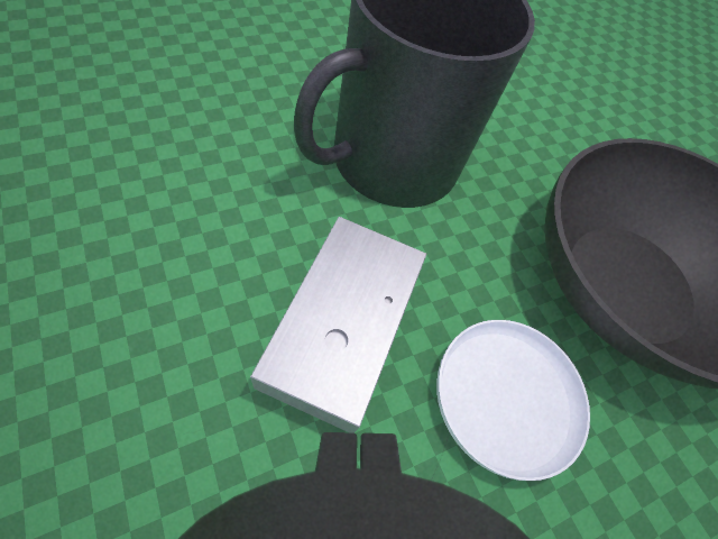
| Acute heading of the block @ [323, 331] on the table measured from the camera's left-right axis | 68° |
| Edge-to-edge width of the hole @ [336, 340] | 1 centimeter |
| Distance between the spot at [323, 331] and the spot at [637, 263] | 22 centimeters |
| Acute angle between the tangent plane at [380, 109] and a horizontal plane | 90° |
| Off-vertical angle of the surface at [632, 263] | 90° |
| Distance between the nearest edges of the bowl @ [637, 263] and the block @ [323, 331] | 7 centimeters |
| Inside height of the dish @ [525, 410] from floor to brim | 1 centimeter |
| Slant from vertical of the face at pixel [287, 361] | 90° |
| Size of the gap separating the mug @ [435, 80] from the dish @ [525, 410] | 9 centimeters |
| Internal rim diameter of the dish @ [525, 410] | 8 centimeters |
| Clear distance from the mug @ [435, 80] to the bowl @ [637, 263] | 5 centimeters |
